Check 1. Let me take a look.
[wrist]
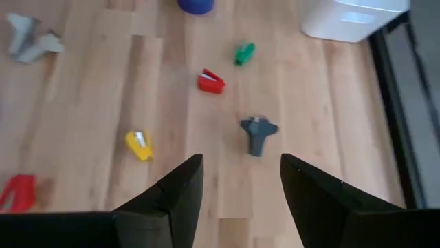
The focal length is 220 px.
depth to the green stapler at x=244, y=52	33 cm
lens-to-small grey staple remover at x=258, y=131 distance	27 cm
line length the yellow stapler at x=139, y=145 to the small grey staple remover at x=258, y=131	14 cm
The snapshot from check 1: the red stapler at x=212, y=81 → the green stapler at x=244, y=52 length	7 cm
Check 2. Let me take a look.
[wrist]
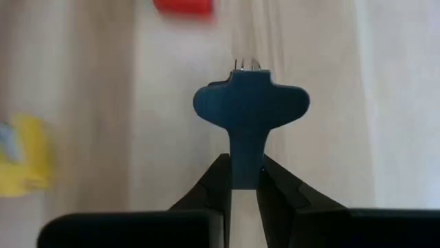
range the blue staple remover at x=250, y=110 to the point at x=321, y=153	7 cm
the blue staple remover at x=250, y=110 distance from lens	8 cm
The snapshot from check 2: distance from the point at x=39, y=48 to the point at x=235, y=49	12 cm
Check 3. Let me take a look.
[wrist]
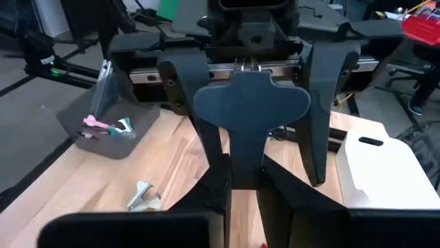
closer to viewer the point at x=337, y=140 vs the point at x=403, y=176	The point at x=403, y=176
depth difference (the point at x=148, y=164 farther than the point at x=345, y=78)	32 cm
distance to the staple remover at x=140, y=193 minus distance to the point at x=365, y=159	-8 cm
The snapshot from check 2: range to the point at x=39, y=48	13 cm
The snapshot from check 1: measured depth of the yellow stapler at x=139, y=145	26 cm
